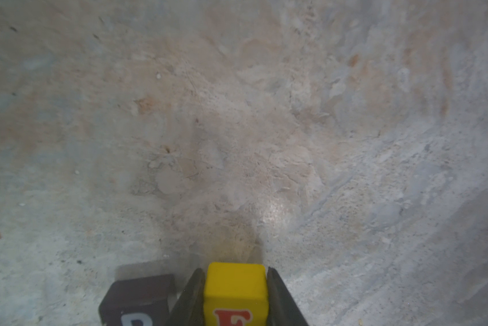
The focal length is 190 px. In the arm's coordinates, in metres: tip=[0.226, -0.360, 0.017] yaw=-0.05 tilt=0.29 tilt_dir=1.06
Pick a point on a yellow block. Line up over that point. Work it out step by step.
Yellow block: at (234, 291)
Going straight down, the gripper lands at: (236, 274)
Gap right in the picture ~ -0.002 m
Gap up in the picture ~ 0.007 m (as if seen from straight overhead; perspective puts the point's pixel below the landing spot)
Picture right, in the arm's axes = (cos(yaw), sin(yaw)) = (cos(-0.05), sin(-0.05)) = (0.999, -0.050)
Picture up, in the arm's axes = (-sin(yaw), cos(yaw)) = (0.050, 0.999)
Move = gap right * picture right + gap up * picture up = -0.002 * (0.999, -0.050) + 0.007 * (0.050, 0.999) = (-0.002, 0.007) m
Goal = tip + move = (0.226, -0.360) + (-0.002, 0.007) = (0.224, -0.353) m
Length of the move = sqrt((-0.002)**2 + 0.007**2) = 0.007 m
Lined up already (within 0.02 m)? 0.007 < 0.02, so yes
